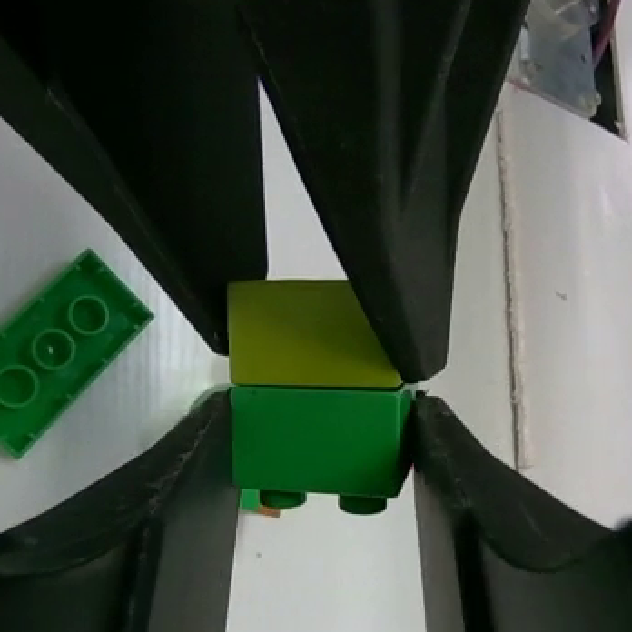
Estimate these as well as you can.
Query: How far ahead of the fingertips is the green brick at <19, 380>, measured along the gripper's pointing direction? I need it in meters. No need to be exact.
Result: 0.05
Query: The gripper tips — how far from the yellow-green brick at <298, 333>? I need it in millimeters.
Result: 28
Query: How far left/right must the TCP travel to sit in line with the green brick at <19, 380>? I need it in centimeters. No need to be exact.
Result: left: 10
